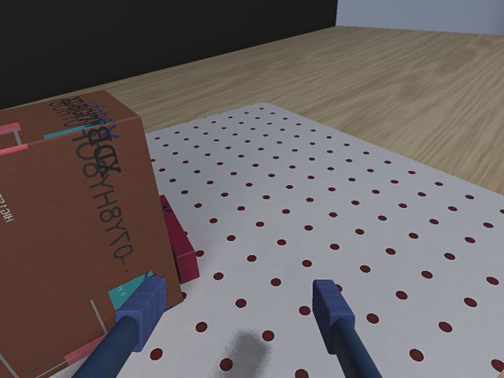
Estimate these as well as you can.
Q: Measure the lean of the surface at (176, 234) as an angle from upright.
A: 90°.
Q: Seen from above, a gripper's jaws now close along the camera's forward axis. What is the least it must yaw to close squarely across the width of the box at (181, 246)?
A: 63°.
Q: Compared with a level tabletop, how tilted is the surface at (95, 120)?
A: 0°.
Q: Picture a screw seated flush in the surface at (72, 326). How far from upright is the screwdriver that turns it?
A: 90°.
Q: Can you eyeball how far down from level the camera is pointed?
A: 33°.
